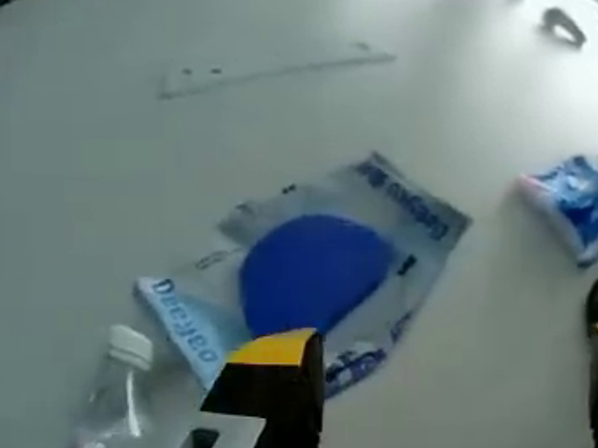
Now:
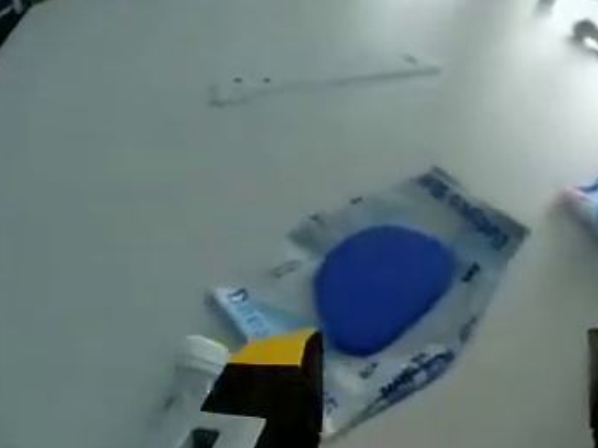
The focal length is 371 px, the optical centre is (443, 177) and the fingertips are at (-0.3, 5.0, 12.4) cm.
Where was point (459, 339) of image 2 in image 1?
[390, 336]
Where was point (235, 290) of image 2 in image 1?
[160, 280]
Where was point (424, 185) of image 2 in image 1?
[362, 173]
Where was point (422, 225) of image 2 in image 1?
[357, 215]
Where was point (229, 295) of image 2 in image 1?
[154, 285]
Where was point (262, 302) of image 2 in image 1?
[187, 294]
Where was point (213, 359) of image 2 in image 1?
[135, 351]
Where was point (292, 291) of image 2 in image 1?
[217, 283]
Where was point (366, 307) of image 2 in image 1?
[294, 300]
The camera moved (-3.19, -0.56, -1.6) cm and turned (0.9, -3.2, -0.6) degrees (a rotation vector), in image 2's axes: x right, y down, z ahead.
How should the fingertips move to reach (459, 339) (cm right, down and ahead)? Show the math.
Match in image 1: (390, 336)
Lens distortion: too large to triangulate
Depth ~ 22.7 cm
Right of the camera ~ 1.0 cm
Down from the camera ~ 10.6 cm
Offset = (right, down, depth) - fingertips = (1.0, 10.6, 22.7) - (-0.3, 5.0, 12.4) = (1.3, 5.6, 10.3) cm
Between the fingers? no
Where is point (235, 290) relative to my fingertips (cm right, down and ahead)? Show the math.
Match in image 1: (160, 280)
Lens distortion: too large to triangulate
Depth ~ 18.9 cm
Right of the camera ~ -12.5 cm
Down from the camera ~ 6.7 cm
Offset = (right, down, depth) - fingertips = (-12.5, 6.7, 18.9) - (-0.3, 5.0, 12.4) = (-12.2, 1.7, 6.5) cm
Between the fingers? no
